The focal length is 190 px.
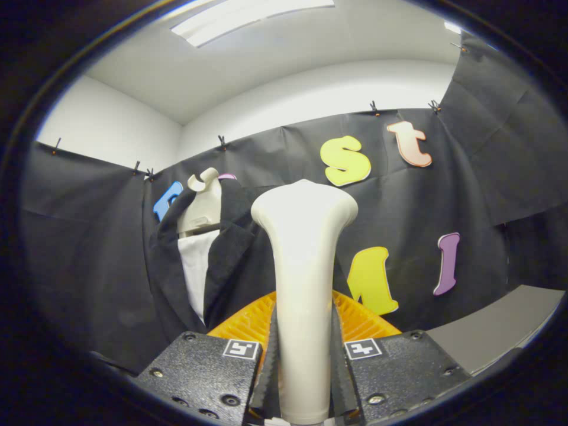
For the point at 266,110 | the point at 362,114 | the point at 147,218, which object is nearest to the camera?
the point at 362,114

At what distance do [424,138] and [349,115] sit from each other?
1.277 feet

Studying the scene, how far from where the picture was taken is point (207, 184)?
373 mm

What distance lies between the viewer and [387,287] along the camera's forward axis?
21.97 inches

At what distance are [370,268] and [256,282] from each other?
1.611ft

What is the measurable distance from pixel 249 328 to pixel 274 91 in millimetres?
1928

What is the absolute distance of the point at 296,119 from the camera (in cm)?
122.9

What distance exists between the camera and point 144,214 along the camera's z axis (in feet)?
2.96

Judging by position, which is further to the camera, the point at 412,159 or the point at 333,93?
the point at 333,93

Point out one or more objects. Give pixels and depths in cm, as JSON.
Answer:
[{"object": "white shirt", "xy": [197, 273], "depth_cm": 29.7}, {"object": "cream mannequin torso", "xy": [203, 201], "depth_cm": 35.7}, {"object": "dark jacket", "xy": [219, 261], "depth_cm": 26.1}, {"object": "cream garment steamer", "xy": [302, 278], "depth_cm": 10.8}]

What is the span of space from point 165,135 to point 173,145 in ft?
0.62

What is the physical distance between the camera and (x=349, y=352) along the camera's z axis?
0.05 metres

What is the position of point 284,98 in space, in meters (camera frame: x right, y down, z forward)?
(-0.028, -1.120, 1.348)

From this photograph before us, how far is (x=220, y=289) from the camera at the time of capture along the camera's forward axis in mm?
242

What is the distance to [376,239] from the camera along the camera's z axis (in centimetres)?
61.1

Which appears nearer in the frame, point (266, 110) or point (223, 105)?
point (266, 110)

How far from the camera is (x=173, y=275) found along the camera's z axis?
295 mm

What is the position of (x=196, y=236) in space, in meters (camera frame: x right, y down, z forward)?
(-0.164, 0.048, 0.325)
